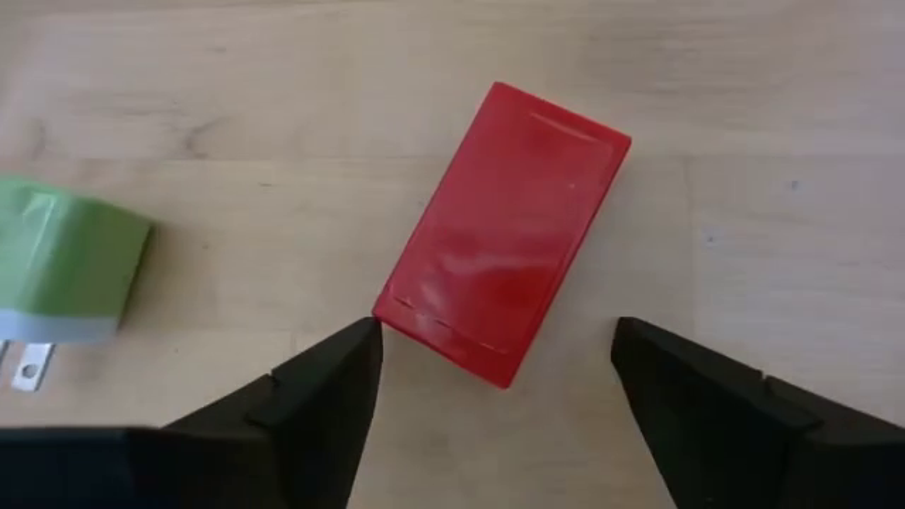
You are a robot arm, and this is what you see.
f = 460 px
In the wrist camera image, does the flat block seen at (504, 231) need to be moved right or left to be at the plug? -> Left.
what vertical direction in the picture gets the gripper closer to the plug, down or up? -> Up.
